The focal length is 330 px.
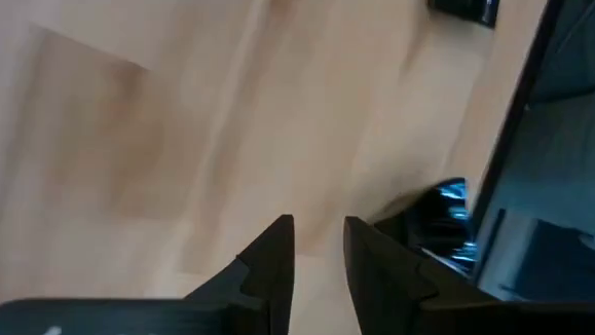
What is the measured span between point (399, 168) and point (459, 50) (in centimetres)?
9.8

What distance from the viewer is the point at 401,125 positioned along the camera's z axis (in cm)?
23.3

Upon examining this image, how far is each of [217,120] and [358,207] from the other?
111 mm

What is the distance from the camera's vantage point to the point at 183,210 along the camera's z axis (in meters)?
0.17

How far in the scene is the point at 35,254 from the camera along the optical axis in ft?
0.48

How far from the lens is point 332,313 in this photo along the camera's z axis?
0.23 metres

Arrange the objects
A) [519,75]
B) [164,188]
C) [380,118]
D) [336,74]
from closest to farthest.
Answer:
[164,188] → [336,74] → [380,118] → [519,75]

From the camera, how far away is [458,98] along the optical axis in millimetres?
254

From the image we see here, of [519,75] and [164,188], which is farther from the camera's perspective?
[519,75]

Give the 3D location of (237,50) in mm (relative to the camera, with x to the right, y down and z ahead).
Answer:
(-31, -61, 175)

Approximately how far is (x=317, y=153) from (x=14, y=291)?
16.5 centimetres

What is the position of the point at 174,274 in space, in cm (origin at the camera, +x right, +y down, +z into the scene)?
(-6.7, 5.8, 17.8)

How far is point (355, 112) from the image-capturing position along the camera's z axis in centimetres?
21.4

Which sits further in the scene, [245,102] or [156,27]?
[245,102]

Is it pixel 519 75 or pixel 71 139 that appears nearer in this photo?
pixel 71 139

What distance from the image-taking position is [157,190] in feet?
0.55

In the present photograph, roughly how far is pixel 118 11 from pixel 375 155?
0.545 feet

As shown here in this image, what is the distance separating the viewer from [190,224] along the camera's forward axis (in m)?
0.18

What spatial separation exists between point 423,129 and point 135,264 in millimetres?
206

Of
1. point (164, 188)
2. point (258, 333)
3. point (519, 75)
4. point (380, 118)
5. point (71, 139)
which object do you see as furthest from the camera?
point (519, 75)

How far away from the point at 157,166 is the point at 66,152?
39 mm

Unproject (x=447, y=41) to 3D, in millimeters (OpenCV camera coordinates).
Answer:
(107, -90, 239)

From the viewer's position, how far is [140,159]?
0.16m
